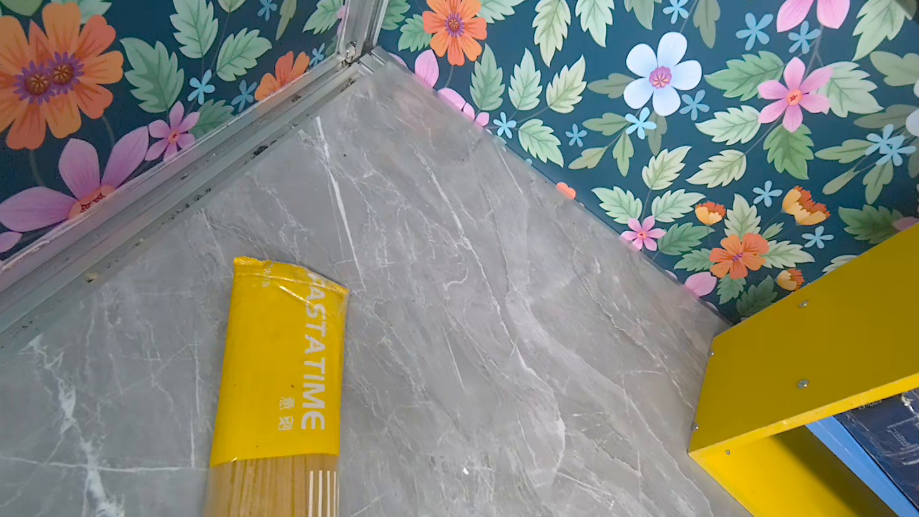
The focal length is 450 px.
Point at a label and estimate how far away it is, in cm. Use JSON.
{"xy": [283, 355], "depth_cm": 32.2}
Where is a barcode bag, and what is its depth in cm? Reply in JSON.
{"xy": [273, 458], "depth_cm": 29.0}
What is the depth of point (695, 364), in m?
0.602
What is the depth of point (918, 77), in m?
0.463
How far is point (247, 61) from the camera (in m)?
0.469
